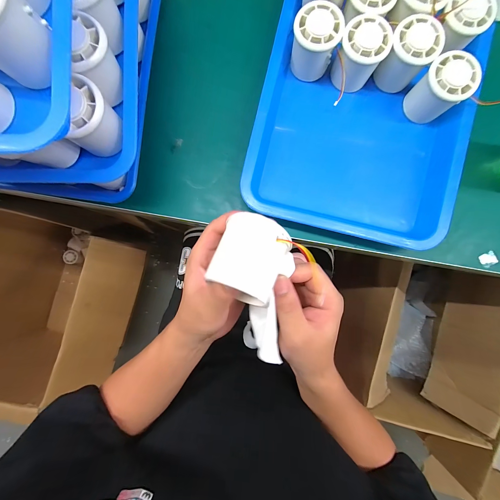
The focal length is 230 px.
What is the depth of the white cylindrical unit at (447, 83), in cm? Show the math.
Edge pixels: (474, 57), (410, 121)
Physical size: about 11.2 cm
Size in the image = sqrt((474 - 410)^2 + (121 - 57)^2) = 91 px
Depth = focal length * physical size / size in the image = 230 * 11.2 / 91 = 28.3 cm
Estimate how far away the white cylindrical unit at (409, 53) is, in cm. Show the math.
Edge pixels: (437, 20), (374, 83)
Physical size: about 11.1 cm
Size in the image = sqrt((437 - 374)^2 + (83 - 20)^2) = 89 px
Depth = focal length * physical size / size in the image = 230 * 11.1 / 89 = 28.7 cm
